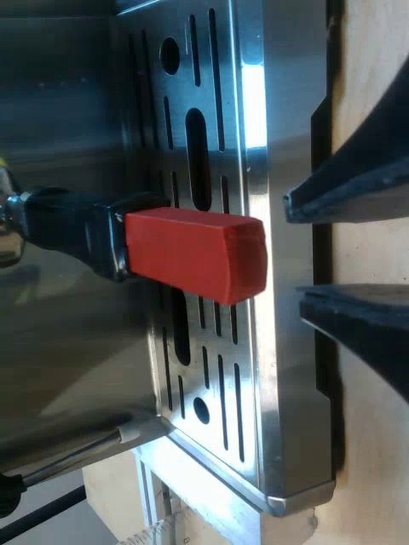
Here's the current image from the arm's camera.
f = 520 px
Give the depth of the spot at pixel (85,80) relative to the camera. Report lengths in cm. Roughly 32.0cm.
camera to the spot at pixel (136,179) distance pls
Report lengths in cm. The camera is 34.3cm from the spot at pixel (136,179).
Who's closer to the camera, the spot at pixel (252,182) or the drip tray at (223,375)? It's the spot at pixel (252,182).
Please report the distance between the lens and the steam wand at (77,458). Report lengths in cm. It's roughly 35.8cm from the lens.
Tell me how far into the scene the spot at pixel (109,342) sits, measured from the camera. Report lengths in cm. It's roughly 36.3cm from the lens.
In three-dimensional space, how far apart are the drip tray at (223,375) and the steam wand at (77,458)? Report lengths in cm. 12.5cm or so.
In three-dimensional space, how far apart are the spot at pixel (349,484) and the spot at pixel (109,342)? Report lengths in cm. ~18.3cm
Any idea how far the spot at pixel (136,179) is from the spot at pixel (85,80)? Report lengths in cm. That's roughly 6.7cm.
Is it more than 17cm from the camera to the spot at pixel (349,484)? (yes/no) Yes
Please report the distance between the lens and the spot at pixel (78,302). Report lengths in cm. Maybe 34.4cm.
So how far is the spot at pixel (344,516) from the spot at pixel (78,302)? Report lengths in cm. Approximately 22.5cm.
